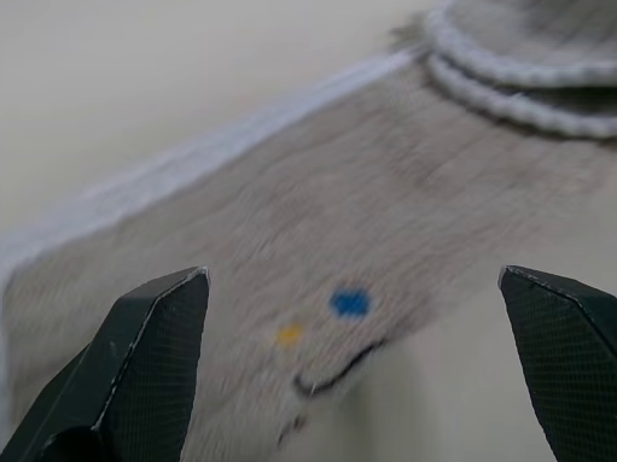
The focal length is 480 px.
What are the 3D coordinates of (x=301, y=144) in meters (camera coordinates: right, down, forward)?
(-0.003, -0.034, 0.186)

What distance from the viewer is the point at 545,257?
0.496 feet

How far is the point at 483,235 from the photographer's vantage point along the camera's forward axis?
157 mm

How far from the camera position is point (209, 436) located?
11.5cm

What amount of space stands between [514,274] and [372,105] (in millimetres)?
123

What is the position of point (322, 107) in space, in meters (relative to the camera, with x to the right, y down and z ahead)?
(0.006, -0.052, 0.201)

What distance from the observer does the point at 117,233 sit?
0.154 metres

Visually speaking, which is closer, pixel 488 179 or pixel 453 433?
pixel 453 433

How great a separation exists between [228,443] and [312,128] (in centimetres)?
12.3

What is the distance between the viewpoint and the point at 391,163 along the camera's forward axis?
180 millimetres

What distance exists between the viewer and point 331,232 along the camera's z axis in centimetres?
15.8

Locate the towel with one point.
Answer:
[408,192]

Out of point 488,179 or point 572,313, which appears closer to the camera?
point 572,313

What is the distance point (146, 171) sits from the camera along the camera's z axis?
0.174m

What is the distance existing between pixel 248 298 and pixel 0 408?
68mm

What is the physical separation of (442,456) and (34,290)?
0.402 ft

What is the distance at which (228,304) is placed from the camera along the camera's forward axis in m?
0.139

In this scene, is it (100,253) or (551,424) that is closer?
(551,424)
